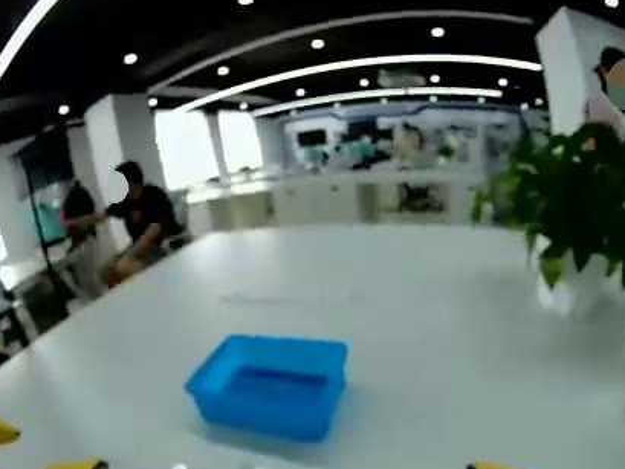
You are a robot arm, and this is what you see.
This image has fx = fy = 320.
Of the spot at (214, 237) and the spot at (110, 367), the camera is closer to the spot at (110, 367).
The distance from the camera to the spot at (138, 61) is 273.9 centimeters.
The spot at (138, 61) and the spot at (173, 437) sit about 364.3 centimeters from each other.
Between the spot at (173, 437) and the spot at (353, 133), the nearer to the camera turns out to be the spot at (173, 437).
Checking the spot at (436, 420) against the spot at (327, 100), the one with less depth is the spot at (436, 420).
